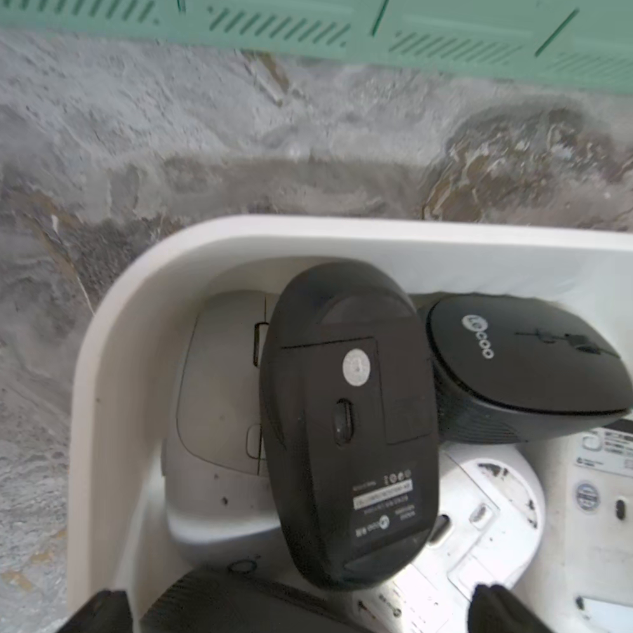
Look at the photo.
What's the approach distance from the fingertips to the black mouse located at column 346, row 369?
Options: 4.8 cm | 8.8 cm
4.8 cm
Does the hand's line of travel pass the black mouse located at column 346, row 369 at a distance of 1.7 cm or less?
Options: No | Yes
No
